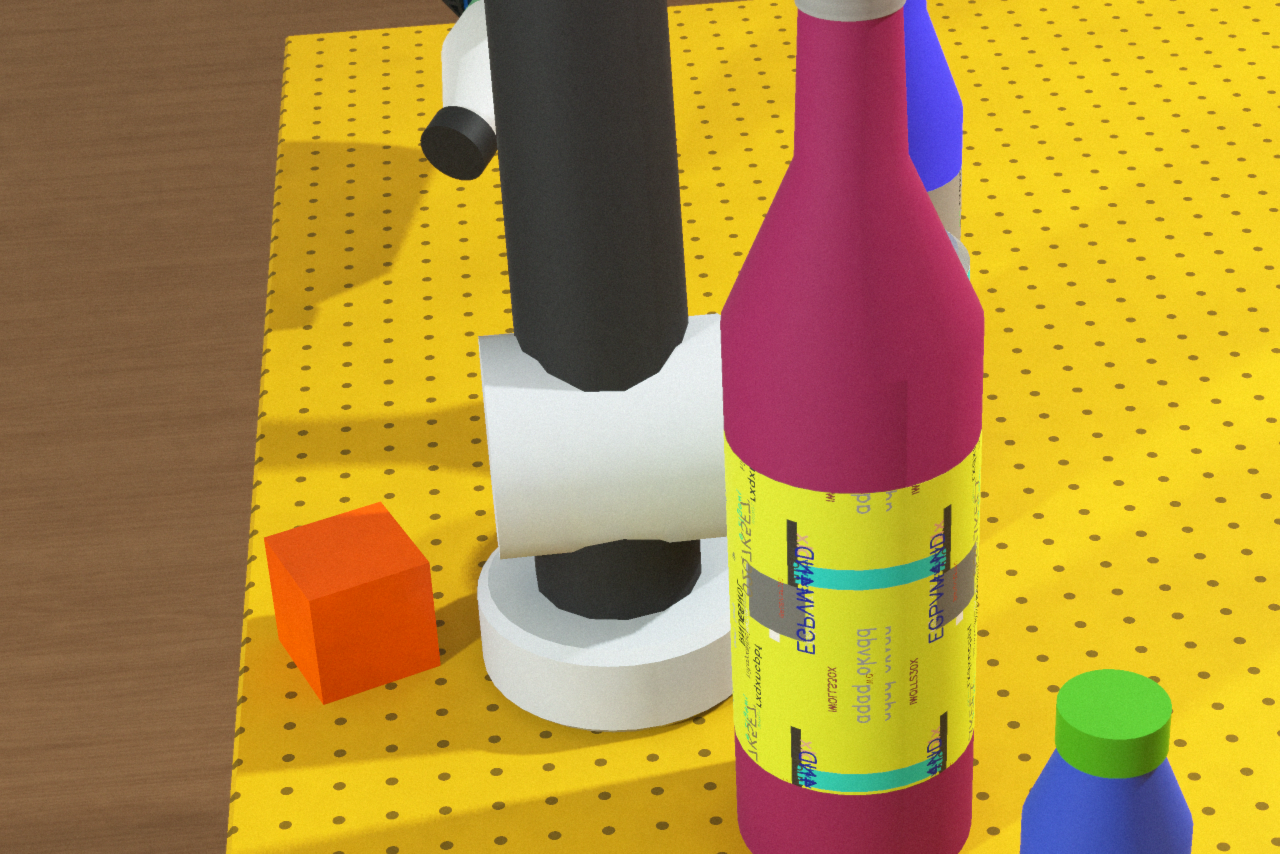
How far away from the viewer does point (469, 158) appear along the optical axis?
109.8cm

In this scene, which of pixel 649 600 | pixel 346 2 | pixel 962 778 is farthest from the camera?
pixel 346 2

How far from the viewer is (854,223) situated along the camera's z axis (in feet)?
2.36

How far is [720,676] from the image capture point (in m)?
0.90

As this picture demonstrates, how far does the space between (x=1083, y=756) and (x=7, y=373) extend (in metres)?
2.42

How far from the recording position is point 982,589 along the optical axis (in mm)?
958

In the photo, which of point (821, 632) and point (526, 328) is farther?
point (526, 328)

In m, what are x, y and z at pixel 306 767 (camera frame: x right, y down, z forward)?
(-0.113, 0.115, 0.889)

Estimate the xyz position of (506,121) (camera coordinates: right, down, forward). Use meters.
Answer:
(-0.043, -0.098, 0.839)

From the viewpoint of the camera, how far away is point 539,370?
85.8cm

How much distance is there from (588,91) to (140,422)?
209.8 cm

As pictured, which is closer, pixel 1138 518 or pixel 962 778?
pixel 962 778

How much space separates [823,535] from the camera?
0.75 meters

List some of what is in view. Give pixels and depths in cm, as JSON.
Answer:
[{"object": "cube", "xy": [353, 602], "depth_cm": 90.3}]

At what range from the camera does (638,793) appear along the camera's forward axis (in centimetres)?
86.9

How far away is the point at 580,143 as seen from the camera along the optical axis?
82.8 centimetres

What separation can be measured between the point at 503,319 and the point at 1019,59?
1.172ft

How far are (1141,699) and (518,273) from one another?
0.27m
